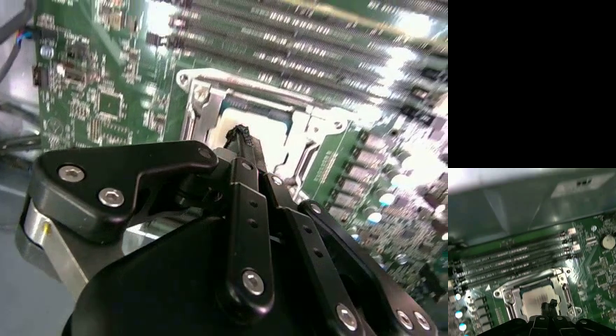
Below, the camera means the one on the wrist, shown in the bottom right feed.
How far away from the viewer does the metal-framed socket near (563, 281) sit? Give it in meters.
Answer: 0.176 meters
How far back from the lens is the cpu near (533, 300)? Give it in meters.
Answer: 0.169 meters
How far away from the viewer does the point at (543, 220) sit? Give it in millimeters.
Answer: 139 millimeters
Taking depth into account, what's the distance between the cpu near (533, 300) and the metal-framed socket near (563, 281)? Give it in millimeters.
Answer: 44 millimeters
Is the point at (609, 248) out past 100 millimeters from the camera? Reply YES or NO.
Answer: YES
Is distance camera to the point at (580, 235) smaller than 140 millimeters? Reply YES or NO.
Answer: NO
